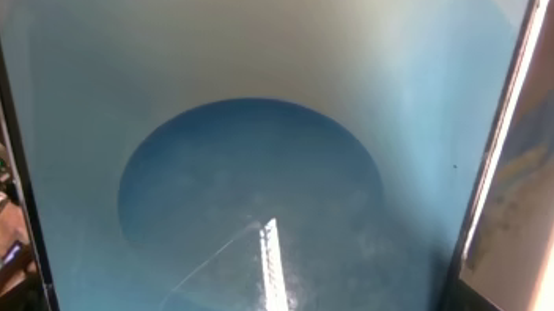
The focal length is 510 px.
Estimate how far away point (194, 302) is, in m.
0.083
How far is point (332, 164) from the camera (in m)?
0.071
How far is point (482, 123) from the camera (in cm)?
6.9
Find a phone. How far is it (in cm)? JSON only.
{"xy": [262, 43], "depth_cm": 6.3}
